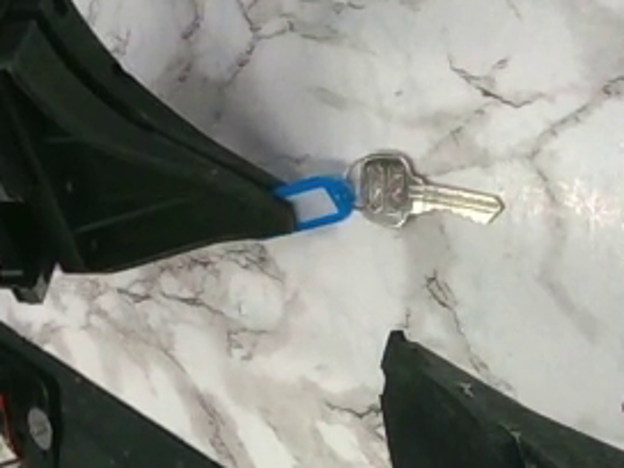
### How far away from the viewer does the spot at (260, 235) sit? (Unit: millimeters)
330

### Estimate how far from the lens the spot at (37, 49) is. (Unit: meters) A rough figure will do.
0.27

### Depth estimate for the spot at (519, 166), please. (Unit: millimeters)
280

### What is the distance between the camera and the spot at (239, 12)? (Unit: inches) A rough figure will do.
14

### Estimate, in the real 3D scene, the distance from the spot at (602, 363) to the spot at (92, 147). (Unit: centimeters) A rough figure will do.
17

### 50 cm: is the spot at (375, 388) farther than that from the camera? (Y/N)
N.

